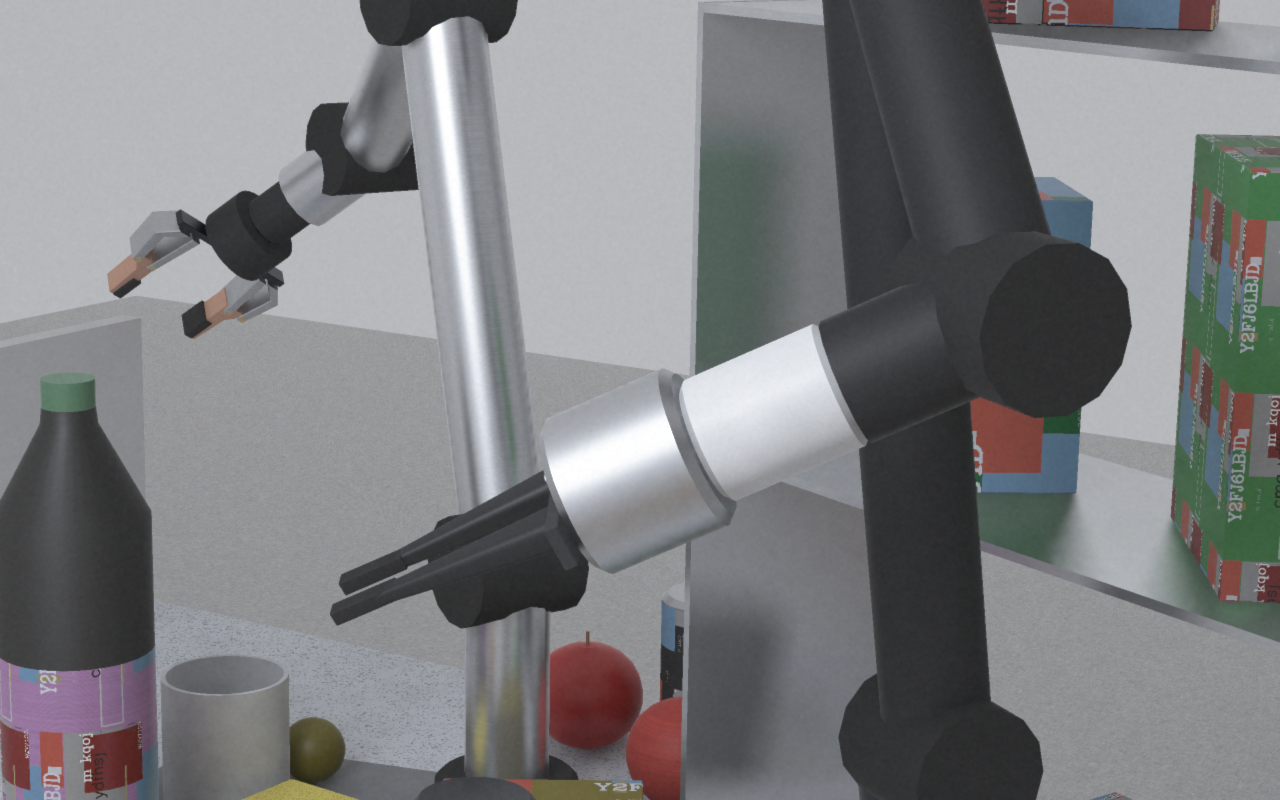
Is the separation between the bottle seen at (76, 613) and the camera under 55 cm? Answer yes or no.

no

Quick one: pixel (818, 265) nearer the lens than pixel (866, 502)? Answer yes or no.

no

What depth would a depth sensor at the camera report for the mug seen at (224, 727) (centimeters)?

approximately 155 cm

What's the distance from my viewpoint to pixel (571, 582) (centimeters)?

approximately 153 cm

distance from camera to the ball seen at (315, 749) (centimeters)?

approximately 162 cm

